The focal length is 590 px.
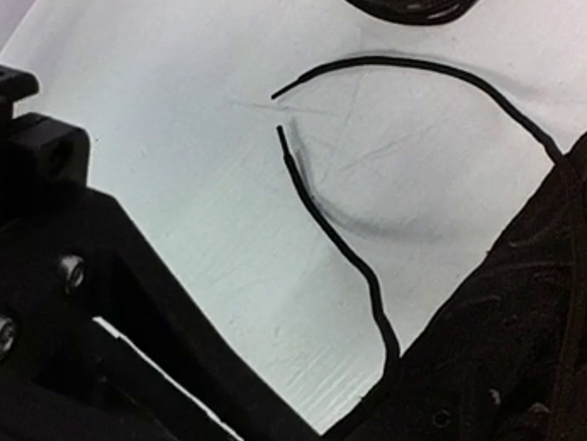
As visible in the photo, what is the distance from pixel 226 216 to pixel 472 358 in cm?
19.0

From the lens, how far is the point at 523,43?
242mm

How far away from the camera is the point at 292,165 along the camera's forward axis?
0.956 feet

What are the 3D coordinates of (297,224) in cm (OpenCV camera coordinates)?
(0.2, 0.2, 28.1)

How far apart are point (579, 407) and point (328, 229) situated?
163 millimetres

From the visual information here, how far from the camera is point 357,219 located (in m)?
0.265

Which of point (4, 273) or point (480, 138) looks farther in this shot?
point (480, 138)

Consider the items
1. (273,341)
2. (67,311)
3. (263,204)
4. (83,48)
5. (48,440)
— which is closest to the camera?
(48,440)

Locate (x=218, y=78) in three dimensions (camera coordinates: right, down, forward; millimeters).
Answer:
(-44, -84, 338)

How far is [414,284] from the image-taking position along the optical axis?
0.792ft

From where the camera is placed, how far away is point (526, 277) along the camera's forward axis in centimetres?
14.7

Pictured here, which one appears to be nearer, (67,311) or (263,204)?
(67,311)

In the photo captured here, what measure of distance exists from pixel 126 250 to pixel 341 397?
0.161 m

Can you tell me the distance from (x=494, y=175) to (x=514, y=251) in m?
0.086

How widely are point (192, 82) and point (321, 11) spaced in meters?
0.092

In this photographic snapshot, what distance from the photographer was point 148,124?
36.1 centimetres

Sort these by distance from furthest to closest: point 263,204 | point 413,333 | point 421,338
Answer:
point 263,204 > point 413,333 > point 421,338

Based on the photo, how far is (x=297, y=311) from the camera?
0.268 m

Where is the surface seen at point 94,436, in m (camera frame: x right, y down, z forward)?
(-0.029, 0.032, 0.078)

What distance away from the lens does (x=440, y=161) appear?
0.820 ft

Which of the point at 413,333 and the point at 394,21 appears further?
the point at 394,21

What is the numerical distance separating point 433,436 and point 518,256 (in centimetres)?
5.7

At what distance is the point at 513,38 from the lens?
9.65 inches
